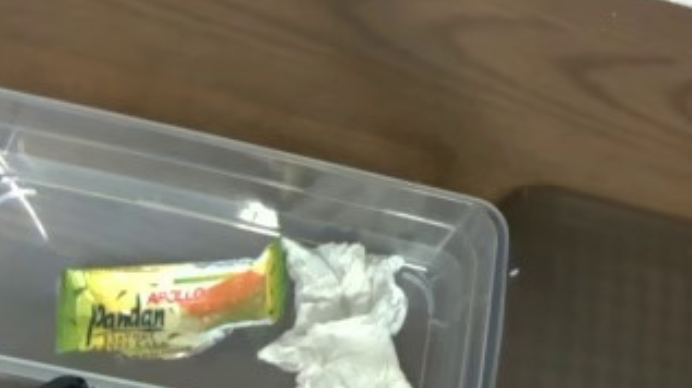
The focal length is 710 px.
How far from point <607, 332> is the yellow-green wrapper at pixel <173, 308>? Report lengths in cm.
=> 28.1
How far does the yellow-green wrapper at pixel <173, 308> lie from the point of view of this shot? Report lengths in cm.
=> 43.2
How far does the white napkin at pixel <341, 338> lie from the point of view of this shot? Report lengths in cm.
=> 40.7
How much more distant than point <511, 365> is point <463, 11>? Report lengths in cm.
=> 12.1
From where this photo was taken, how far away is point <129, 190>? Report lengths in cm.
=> 46.7
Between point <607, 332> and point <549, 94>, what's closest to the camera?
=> point <607, 332>
